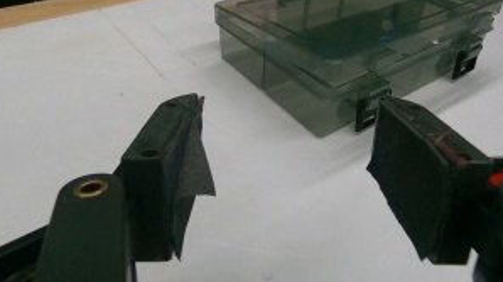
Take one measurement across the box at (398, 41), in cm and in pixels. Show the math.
Physical size ≈ 20.3 cm
Edges: (245, 75), (492, 21)
Size in pixels = √((492 - 245)² + (75 - 21)²) = 253 px
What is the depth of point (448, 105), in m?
0.274
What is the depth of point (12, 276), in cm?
6.2
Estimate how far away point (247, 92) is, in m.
0.277
